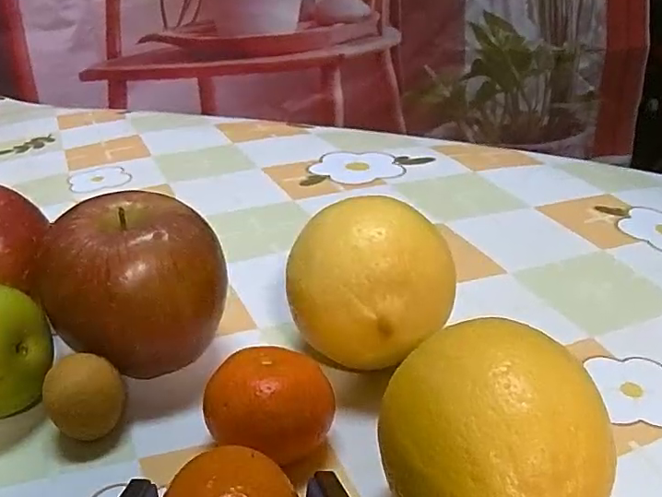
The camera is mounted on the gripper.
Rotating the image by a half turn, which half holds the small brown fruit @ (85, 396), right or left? Right.
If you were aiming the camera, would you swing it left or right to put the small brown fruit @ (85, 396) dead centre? Left.
